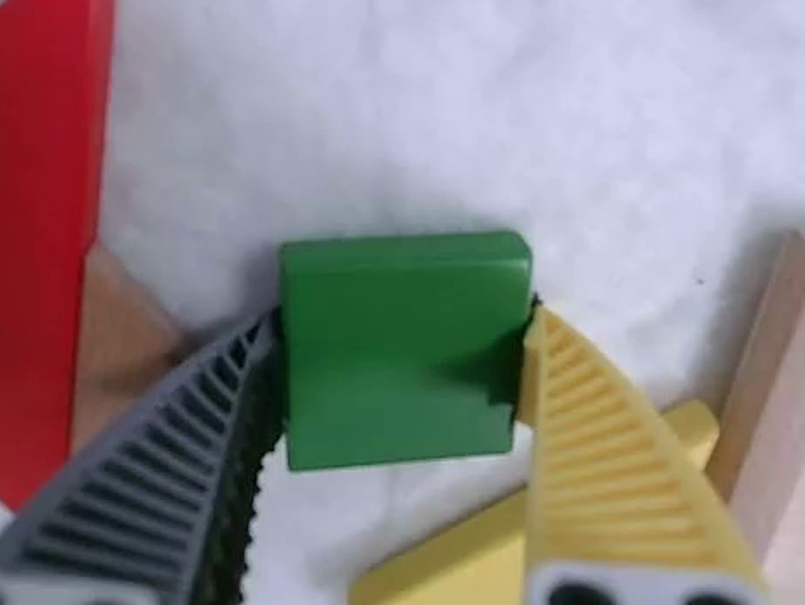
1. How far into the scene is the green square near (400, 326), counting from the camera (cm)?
10.7 cm
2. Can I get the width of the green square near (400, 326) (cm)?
3.2 cm
